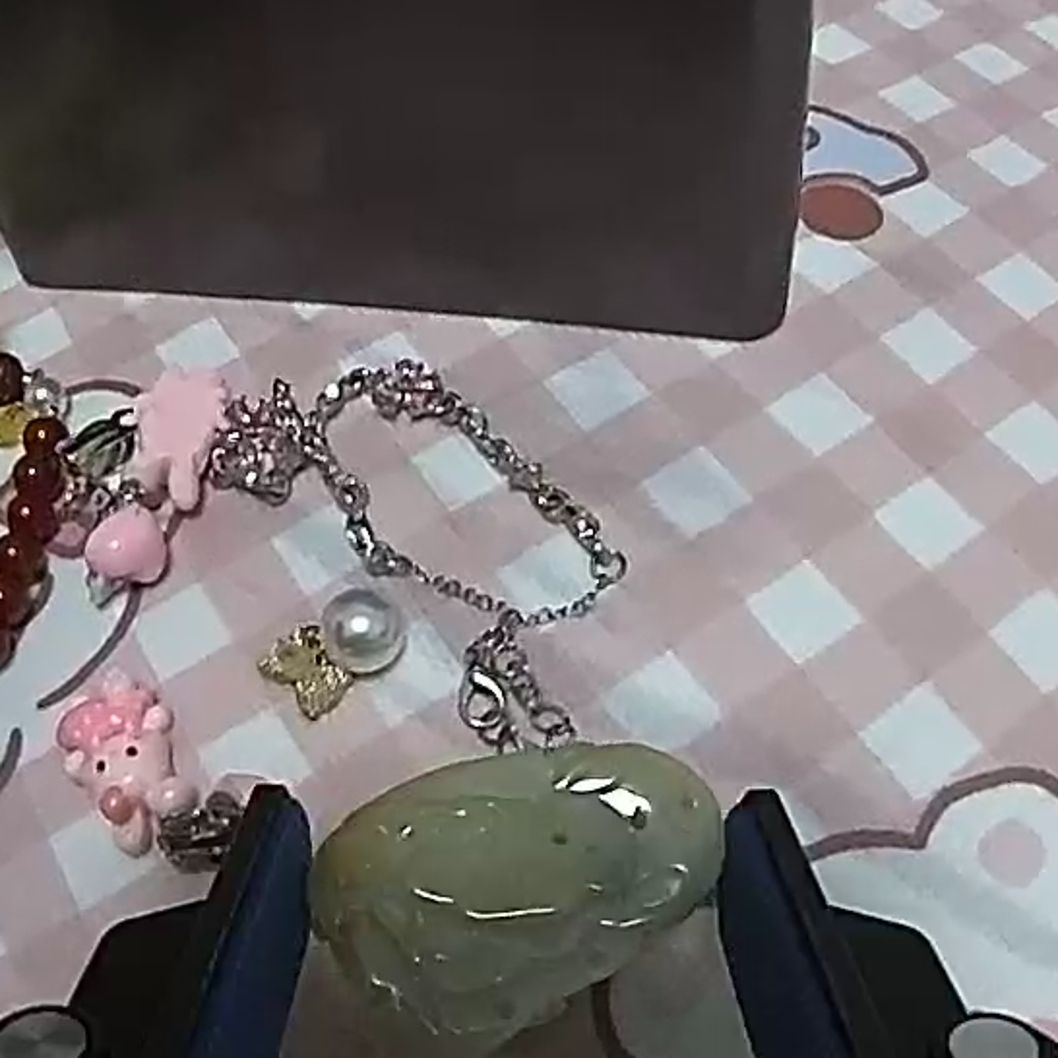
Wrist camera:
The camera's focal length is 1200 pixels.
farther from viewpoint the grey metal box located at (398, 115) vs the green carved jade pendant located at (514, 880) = grey metal box
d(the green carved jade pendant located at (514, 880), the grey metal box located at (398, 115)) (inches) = 4.1
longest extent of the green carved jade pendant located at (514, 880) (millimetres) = 42
